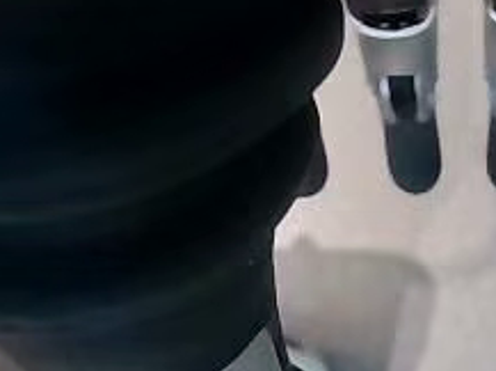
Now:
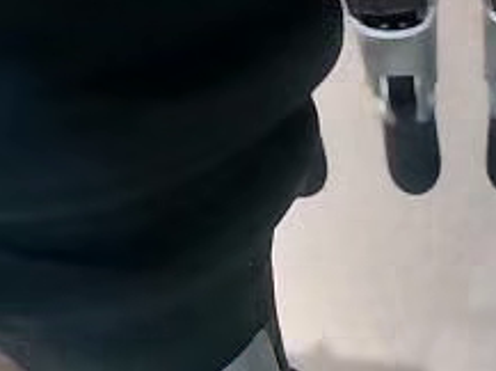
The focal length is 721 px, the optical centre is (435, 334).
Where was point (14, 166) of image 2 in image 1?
on the gripper
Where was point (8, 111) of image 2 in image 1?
on the gripper
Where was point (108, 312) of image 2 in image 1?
on the gripper
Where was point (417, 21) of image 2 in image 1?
on the gripper
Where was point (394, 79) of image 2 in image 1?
on the gripper
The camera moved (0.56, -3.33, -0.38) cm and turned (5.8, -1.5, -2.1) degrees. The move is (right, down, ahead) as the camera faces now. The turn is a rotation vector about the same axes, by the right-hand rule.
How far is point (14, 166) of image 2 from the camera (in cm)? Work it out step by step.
Match in image 1: it moves with the camera, so can't triangulate
Estimated depth ≈ 5.0 cm
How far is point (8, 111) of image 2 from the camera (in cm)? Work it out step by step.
Match in image 1: it moves with the camera, so can't triangulate
Estimated depth ≈ 4.7 cm
